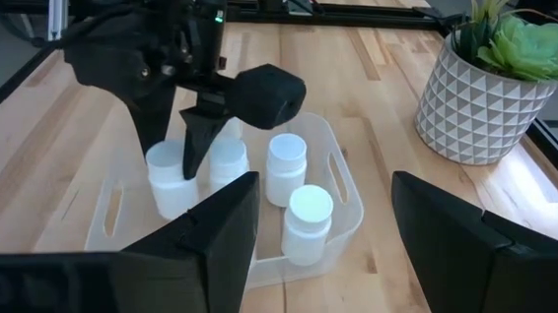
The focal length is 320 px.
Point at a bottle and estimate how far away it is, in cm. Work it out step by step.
Pixel: (286, 174)
Opposite edges: (266, 169), (306, 171)
Size in pixels = √((306 - 266)² + (171 - 169)²) = 40 px
Physical size ≈ 3.8 cm
Distance from the camera = focal length × physical size / size in pixels = 320 × 3.8 / 40 = 30.4 cm
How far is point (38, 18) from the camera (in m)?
0.610
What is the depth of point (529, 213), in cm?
35.9
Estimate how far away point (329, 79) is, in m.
0.529
